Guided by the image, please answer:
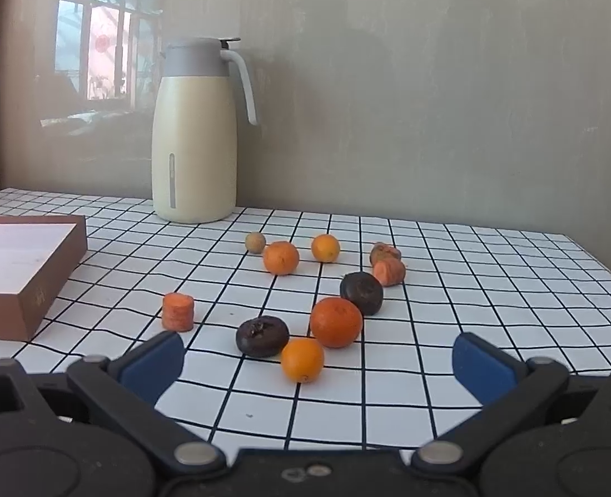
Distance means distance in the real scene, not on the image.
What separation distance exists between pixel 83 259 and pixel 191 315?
0.695ft

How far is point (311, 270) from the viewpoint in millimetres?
476

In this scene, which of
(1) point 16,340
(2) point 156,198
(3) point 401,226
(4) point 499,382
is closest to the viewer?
(4) point 499,382

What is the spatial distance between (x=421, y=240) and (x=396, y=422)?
37.4cm

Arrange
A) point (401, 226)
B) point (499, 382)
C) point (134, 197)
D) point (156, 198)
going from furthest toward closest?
point (134, 197) > point (401, 226) > point (156, 198) > point (499, 382)

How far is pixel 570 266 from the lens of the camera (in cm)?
51.4

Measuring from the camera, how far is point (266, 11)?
0.599 metres

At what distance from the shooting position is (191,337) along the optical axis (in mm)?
336

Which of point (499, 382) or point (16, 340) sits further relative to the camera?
point (16, 340)

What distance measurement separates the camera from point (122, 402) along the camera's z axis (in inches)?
2.74

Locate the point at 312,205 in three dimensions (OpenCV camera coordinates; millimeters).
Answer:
(11, -72, 702)

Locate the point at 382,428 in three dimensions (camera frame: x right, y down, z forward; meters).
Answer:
(0.049, 0.117, 0.248)

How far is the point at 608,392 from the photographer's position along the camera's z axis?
6.4 cm

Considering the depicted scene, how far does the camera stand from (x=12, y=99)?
2.295ft

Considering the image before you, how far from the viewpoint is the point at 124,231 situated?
21.77 inches

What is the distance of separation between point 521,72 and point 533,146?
0.128 metres

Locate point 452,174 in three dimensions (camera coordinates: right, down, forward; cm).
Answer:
(24.5, -12.2, 65.3)

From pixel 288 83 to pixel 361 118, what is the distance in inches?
5.18

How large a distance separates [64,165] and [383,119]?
0.631 meters

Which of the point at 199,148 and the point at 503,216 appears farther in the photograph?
the point at 503,216

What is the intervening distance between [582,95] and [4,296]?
0.847m

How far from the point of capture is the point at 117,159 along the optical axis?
0.717m

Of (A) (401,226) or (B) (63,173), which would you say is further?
(B) (63,173)
